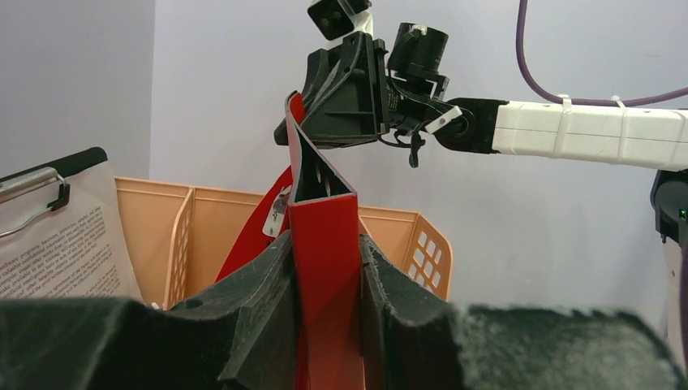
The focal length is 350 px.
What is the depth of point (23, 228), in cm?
21.2
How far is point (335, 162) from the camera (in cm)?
61.2
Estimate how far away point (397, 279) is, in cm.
9.3
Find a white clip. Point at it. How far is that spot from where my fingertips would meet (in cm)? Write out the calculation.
Where the fingertips would meet: pixel (329, 239), depth ≈ 14.9 cm
White clip: pixel (567, 106), depth ≈ 35.0 cm
Forward = object depth - fingertip depth = 35.0 - 14.9 = 20.1 cm
Right of the fingertips ≈ 23.2 cm
Down from the fingertips ≈ -11.1 cm
Total distance = √(forward² + right² + down²) = √(20.1² + 23.2² + (-11.1)²) = 32.6 cm
